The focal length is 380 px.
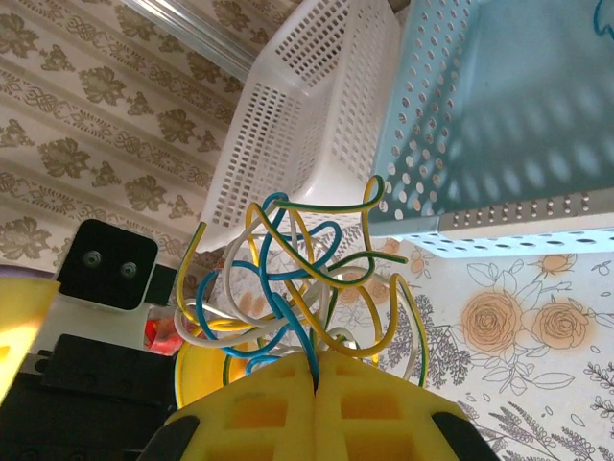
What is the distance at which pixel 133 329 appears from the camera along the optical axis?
0.193m

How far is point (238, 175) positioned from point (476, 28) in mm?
331

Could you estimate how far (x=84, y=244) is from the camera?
7.36 inches

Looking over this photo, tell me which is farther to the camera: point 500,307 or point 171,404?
point 500,307

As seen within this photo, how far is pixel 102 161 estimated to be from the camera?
63.3 cm

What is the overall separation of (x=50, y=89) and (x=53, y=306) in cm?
57.4

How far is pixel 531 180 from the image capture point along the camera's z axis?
0.254 m

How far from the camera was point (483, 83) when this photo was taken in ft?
1.062

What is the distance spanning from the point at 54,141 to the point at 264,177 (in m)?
0.355

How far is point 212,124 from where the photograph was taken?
741mm

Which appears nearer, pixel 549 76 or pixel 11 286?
pixel 11 286

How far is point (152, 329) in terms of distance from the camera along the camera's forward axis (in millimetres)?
544

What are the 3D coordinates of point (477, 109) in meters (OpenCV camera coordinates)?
(0.143, -0.103, 0.318)

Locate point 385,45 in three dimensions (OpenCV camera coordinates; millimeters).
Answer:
(84, -205, 413)

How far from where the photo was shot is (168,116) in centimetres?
69.5

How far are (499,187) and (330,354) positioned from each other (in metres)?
0.235

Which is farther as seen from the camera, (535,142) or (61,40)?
(61,40)
